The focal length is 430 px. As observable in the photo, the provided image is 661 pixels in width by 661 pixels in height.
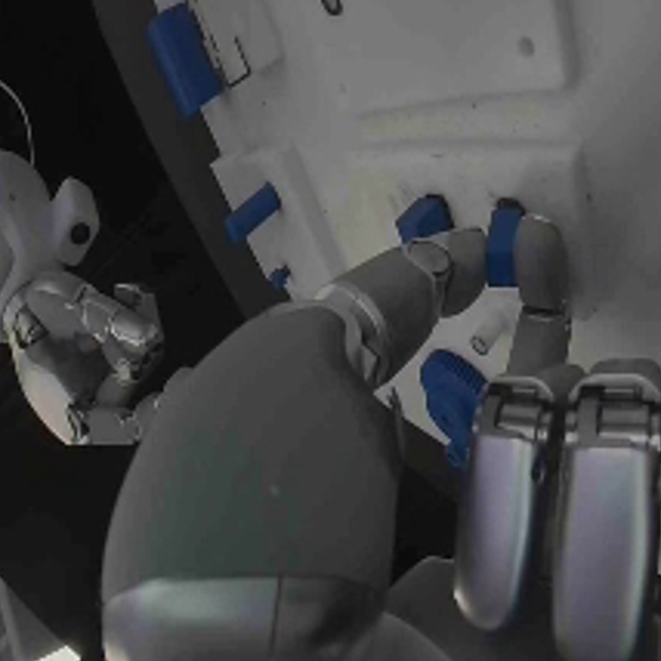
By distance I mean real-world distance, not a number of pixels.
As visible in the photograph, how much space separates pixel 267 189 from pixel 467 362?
0.490ft

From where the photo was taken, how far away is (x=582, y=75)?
3.27 inches

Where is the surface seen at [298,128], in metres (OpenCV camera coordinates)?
(-0.020, -0.088, 0.221)

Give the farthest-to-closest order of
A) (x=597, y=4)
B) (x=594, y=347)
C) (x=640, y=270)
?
1. (x=594, y=347)
2. (x=640, y=270)
3. (x=597, y=4)

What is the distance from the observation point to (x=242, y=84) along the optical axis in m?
0.25

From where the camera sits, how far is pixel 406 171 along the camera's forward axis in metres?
0.15

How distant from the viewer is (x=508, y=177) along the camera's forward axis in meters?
0.11

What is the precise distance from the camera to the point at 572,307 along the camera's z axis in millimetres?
117

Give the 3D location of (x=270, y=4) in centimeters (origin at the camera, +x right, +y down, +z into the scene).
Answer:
(-3.4, -12.2, 17.7)

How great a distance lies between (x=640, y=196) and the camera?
8.5cm

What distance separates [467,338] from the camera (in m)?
0.20

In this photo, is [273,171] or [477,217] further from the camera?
[273,171]

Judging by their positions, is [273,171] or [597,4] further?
[273,171]

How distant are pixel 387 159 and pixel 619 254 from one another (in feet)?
0.30

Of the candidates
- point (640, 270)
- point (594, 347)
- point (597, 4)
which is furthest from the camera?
point (594, 347)

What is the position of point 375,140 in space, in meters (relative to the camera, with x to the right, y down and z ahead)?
(0.017, -0.065, 0.171)

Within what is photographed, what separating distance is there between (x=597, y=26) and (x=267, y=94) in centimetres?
19.1

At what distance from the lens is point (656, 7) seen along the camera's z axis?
59 mm

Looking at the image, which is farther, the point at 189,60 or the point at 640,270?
the point at 189,60

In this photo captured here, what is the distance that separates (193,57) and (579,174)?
247mm

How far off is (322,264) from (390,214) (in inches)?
3.66

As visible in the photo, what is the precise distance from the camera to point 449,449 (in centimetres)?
24.1

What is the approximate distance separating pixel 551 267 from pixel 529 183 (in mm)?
21
